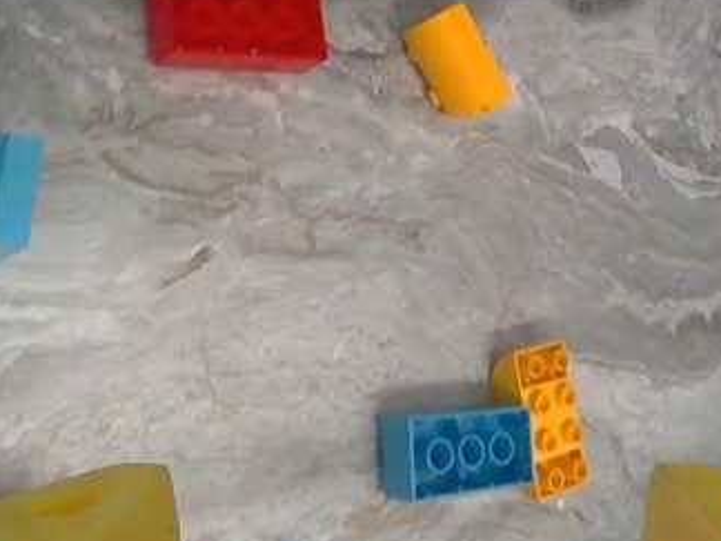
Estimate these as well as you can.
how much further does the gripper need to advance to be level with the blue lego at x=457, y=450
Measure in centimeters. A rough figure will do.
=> approximately 19 centimeters
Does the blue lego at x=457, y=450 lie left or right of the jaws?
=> right
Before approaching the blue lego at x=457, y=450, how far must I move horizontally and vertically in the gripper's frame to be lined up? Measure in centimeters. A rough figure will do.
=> 2 centimeters right / 17 centimeters down
